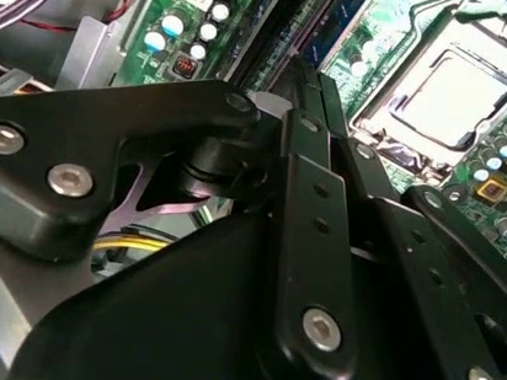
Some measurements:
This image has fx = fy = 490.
The processor socket is roughly 0.067 meters across.
